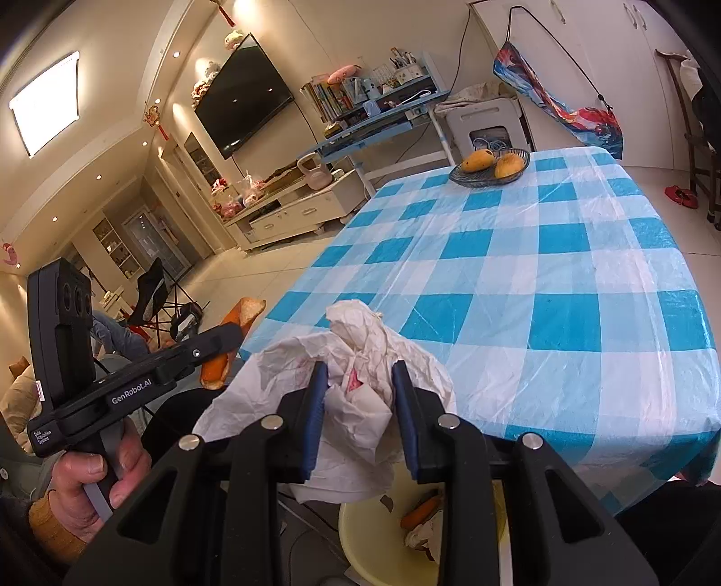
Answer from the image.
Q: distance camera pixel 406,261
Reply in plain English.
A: Along the camera's viewing axis, pixel 406,261 is 12.4 inches out.
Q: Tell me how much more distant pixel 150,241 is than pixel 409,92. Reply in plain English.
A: Pixel 150,241 sits deeper in the scene than pixel 409,92, by 105.5 inches.
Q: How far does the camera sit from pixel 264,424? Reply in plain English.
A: The range from the camera to pixel 264,424 is 2.9 inches.
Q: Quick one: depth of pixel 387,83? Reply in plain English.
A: The depth of pixel 387,83 is 45.8 inches.
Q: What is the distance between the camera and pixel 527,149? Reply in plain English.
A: The camera's distance to pixel 527,149 comes out to 37.2 inches.
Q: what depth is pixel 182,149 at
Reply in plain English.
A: Pixel 182,149 is at a depth of 100.7 inches.
